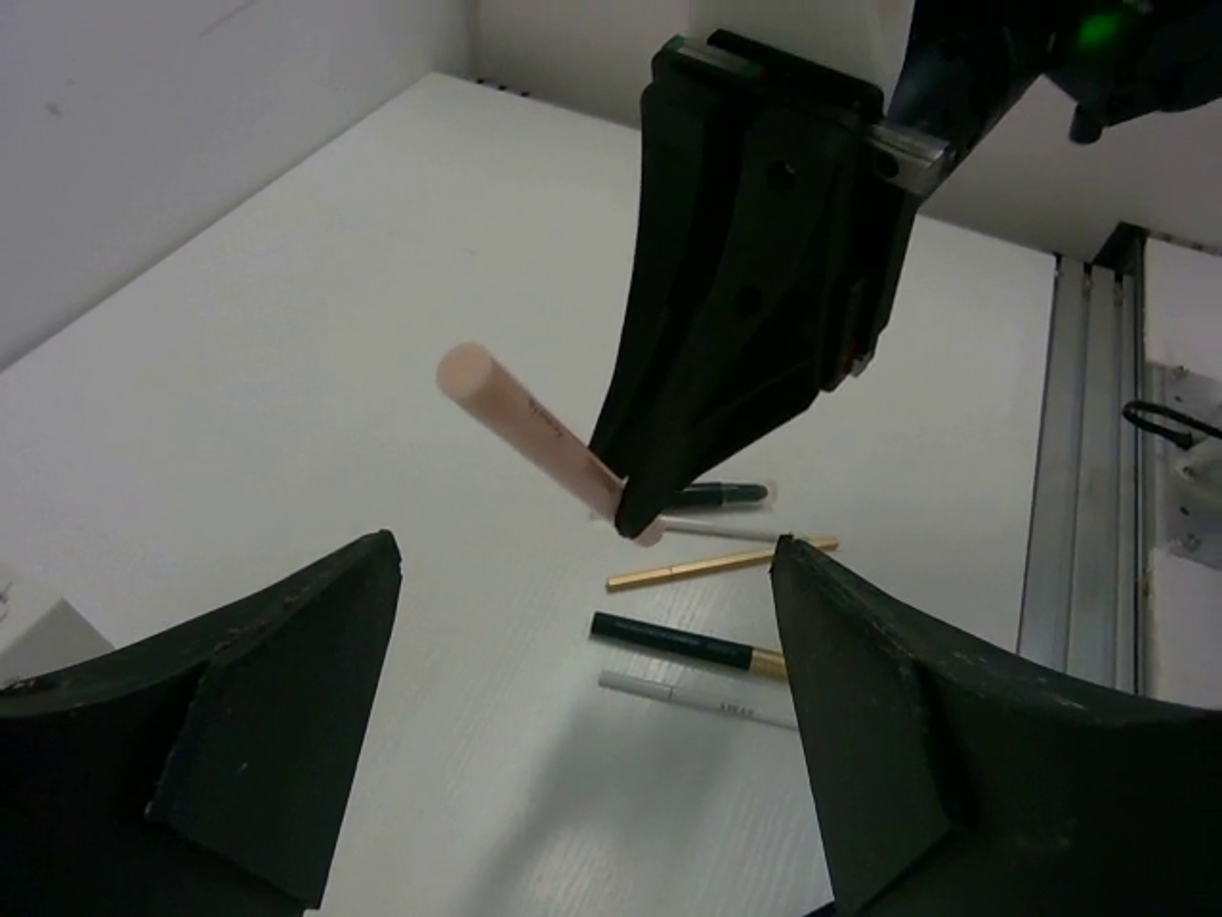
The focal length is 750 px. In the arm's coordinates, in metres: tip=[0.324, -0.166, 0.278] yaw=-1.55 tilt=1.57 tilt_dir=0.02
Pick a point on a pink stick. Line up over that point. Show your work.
Pink stick: pixel (472, 381)
Spot straight below the gripper: (599, 865)
Offset right in the image ≈ -0.022 m
Offset up in the image ≈ 0.027 m
Image right, in the arm's axes = (cos(yaw), sin(yaw)) = (cos(-1.55), sin(-1.55)) = (0.021, -1.000)
Image up, in the arm's axes = (-sin(yaw), cos(yaw)) = (1.000, 0.021)
Move = offset right × image right + offset up × image up = -0.022 × (0.021, -1.000) + 0.027 × (1.000, 0.021) = (0.027, 0.023) m
Goal = tip + move = (0.324, -0.166) + (0.027, 0.023) = (0.351, -0.143) m
Length of the move = √(0.027² + 0.023²) = 0.035 m
Lined up already (within 0.02 m)? 0.035 ≥ 0.02, so no
